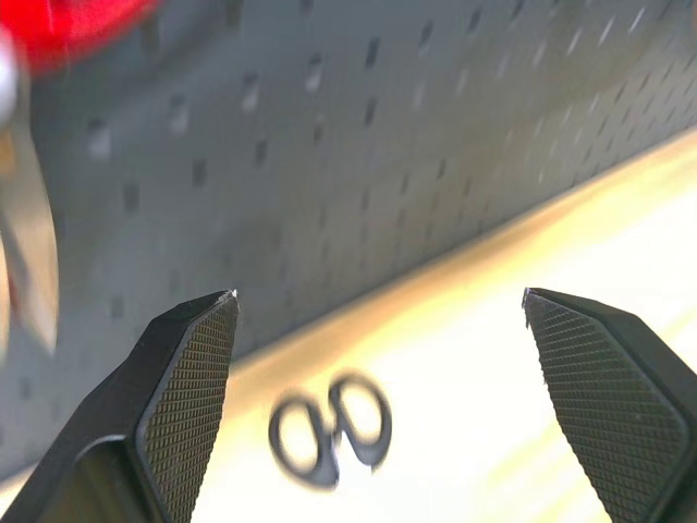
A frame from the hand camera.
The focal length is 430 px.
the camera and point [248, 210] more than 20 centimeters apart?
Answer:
no
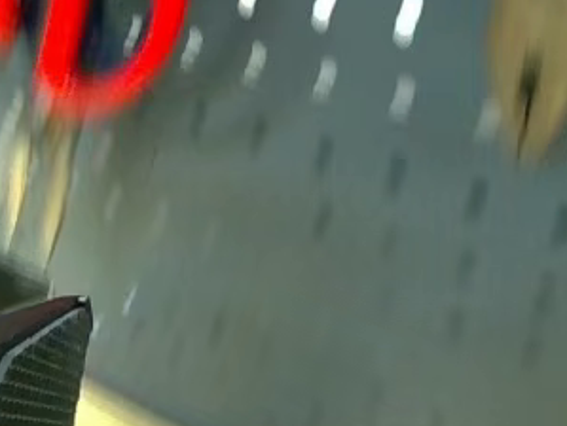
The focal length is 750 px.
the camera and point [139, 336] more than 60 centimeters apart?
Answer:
no
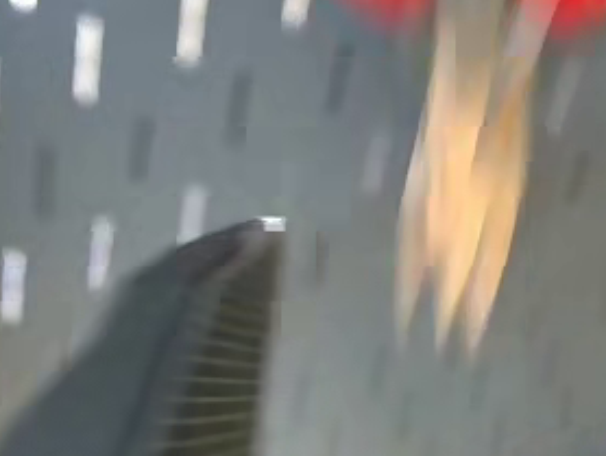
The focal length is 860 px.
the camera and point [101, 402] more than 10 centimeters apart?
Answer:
no
